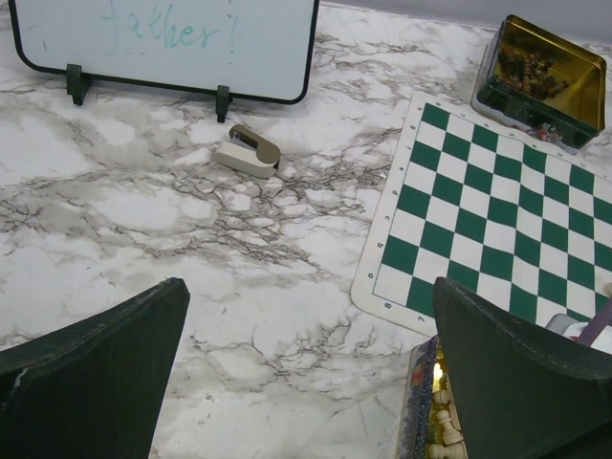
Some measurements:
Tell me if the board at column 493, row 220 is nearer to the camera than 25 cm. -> nope
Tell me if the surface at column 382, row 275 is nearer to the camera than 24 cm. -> nope
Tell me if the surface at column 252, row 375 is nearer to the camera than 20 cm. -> nope
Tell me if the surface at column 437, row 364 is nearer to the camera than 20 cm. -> nope
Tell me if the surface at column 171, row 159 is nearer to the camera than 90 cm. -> yep
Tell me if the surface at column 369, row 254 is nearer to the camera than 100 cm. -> yep
